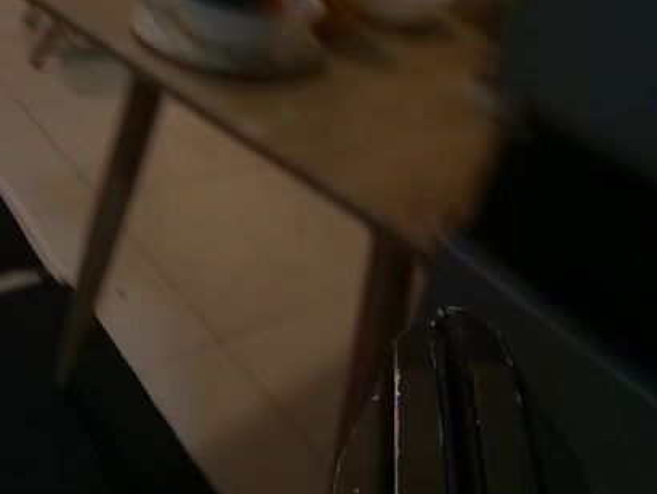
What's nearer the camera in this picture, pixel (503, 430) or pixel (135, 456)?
pixel (503, 430)
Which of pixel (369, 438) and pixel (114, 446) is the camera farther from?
pixel (114, 446)
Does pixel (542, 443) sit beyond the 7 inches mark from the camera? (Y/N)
N
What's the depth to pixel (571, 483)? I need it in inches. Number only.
2.9
